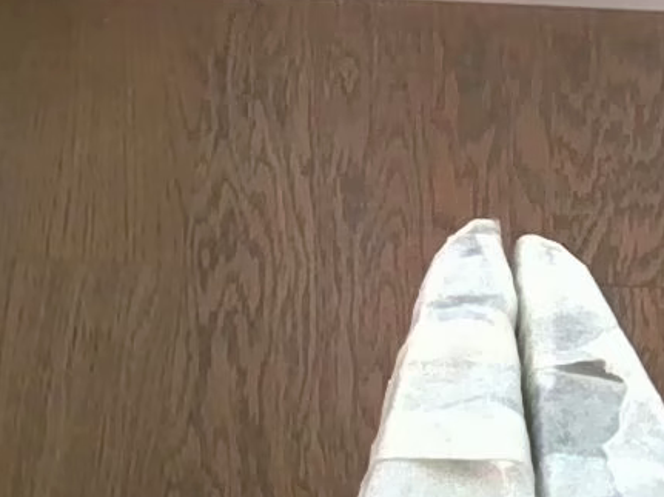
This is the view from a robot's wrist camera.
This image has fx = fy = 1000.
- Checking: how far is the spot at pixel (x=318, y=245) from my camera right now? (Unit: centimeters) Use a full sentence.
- The camera is separated from the spot at pixel (x=318, y=245) by 73.3 cm.
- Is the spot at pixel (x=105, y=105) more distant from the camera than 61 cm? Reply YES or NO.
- YES.
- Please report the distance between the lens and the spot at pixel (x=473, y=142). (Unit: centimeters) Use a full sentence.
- The camera is separated from the spot at pixel (x=473, y=142) by 74.6 cm.
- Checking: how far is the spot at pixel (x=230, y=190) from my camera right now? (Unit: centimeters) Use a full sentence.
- From where the picture was taken, the spot at pixel (x=230, y=190) is about 75.1 cm away.
